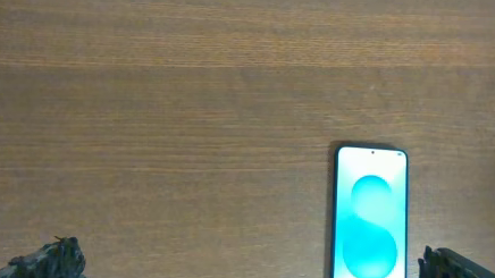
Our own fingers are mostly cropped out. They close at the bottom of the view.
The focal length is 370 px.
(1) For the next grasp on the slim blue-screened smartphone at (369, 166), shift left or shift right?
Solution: Right.
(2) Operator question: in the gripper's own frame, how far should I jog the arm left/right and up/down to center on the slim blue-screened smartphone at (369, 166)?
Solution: Right by 112 millimetres, down by 120 millimetres.
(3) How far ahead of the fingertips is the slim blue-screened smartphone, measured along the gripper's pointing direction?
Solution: Approx. 249 millimetres.
